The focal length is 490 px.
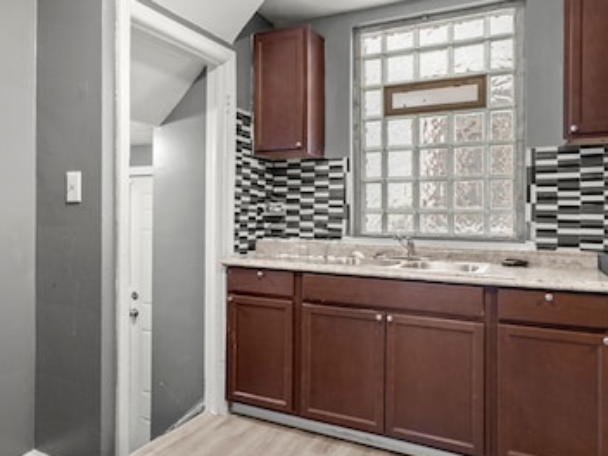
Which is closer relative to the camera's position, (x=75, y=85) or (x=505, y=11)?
(x=75, y=85)

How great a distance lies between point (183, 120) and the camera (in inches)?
119

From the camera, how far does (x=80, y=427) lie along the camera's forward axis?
2039 mm

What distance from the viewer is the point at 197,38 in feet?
8.45

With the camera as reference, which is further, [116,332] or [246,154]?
[246,154]

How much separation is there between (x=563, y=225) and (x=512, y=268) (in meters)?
0.42

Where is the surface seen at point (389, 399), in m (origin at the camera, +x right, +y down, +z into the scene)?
(0.41, 0.84, 2.45)

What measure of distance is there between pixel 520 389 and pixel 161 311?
6.99ft

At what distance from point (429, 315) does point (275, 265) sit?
84 centimetres

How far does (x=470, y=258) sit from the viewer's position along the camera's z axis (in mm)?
2877

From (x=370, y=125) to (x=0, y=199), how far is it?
221 centimetres

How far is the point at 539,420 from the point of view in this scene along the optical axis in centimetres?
217

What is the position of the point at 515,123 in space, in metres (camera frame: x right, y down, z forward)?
(1.20, -0.60, 2.89)

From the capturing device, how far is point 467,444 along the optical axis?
7.51 feet

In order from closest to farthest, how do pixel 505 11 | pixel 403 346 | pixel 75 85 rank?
pixel 75 85 → pixel 403 346 → pixel 505 11

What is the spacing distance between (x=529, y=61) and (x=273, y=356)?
7.15 ft

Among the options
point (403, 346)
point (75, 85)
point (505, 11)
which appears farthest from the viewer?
point (505, 11)

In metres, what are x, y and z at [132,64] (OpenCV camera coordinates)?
(-0.95, -0.89, 2.60)

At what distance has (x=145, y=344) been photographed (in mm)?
3474

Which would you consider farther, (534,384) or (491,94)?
(491,94)

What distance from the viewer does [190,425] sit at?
2704 millimetres

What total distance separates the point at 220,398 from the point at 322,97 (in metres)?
1.99

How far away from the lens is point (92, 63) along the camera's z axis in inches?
79.0
